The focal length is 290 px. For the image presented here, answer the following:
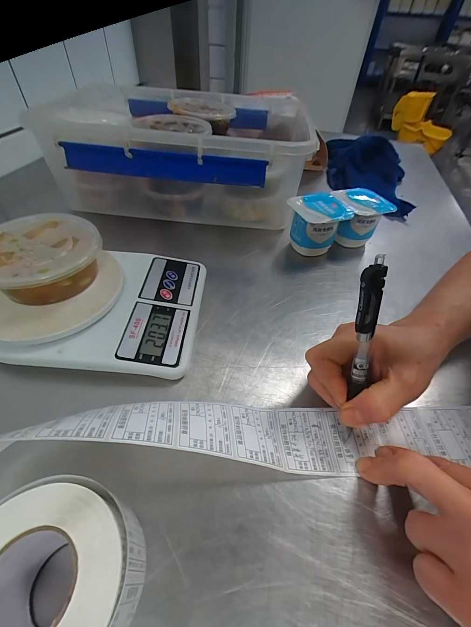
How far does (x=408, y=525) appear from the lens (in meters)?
0.17

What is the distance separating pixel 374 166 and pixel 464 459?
1.792ft

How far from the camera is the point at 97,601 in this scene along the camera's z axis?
0.411 ft

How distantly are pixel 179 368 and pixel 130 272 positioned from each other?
129 mm

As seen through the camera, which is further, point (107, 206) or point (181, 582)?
point (107, 206)

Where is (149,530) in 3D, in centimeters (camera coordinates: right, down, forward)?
(-5.5, 14.0, 18.4)

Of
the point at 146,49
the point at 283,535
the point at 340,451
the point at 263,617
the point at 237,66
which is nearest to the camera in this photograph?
the point at 263,617

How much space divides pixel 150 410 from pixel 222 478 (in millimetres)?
71

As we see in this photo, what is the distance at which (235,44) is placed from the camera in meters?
1.46

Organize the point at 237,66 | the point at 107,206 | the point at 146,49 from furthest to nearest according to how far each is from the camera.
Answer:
the point at 237,66, the point at 146,49, the point at 107,206

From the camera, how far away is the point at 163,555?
0.18 meters

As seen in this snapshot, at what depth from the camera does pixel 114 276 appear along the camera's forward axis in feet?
0.96

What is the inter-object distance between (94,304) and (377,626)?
0.976 feet

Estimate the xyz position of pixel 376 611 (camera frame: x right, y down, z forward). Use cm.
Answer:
(8.1, 17.1, 16.3)

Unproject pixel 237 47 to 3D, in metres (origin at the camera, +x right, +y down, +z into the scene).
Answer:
(0.011, -1.382, 1.480)

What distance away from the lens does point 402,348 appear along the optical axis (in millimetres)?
212

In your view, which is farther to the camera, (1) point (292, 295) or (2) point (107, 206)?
(2) point (107, 206)

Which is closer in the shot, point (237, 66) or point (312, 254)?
point (312, 254)

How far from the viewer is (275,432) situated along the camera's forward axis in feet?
0.74

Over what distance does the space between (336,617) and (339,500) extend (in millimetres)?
58

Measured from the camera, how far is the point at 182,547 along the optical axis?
0.18 metres

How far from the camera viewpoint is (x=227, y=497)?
198 mm

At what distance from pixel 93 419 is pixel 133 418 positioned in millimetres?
25
